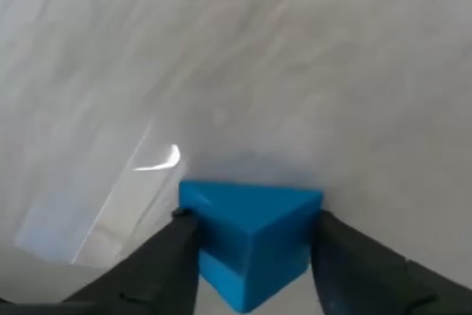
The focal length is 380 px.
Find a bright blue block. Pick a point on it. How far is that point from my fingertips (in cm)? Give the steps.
Where the fingertips would meet: pixel (256, 226), depth: about 11.0 cm
Bright blue block: pixel (258, 219), depth: about 9.5 cm
Ahead = object depth - fingertip depth = 9.5 - 11.0 = -1.5 cm
Right of the fingertips: about -0.1 cm
Down from the fingertips: about -0.4 cm
Total distance = sqrt(ahead^2 + right^2 + down^2) = sqrt((-1.5)^2 + (-0.1)^2 + (-0.4)^2) = 1.6 cm
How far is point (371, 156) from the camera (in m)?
0.10
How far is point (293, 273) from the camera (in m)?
0.11
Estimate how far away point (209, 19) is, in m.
0.09
